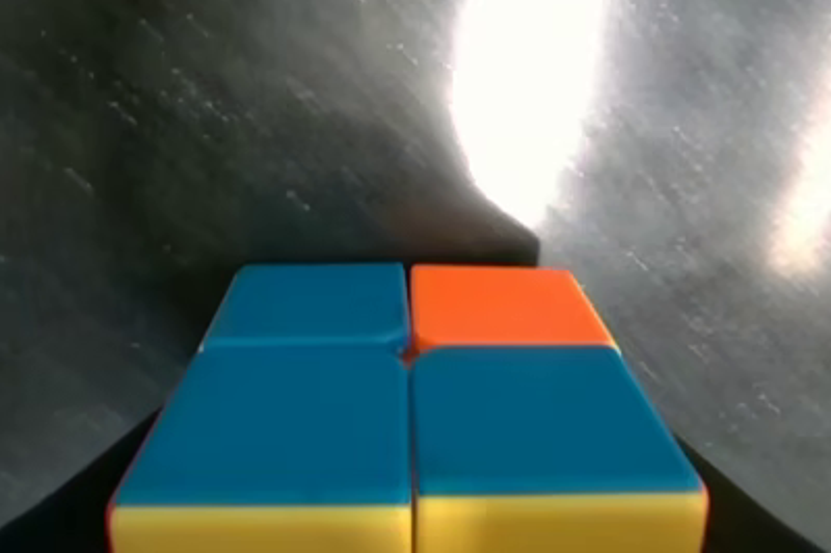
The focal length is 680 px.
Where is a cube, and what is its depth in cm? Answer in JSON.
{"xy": [555, 472], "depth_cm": 6.2}
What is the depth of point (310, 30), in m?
0.09
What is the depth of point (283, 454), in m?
0.06
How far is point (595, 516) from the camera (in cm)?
6.0
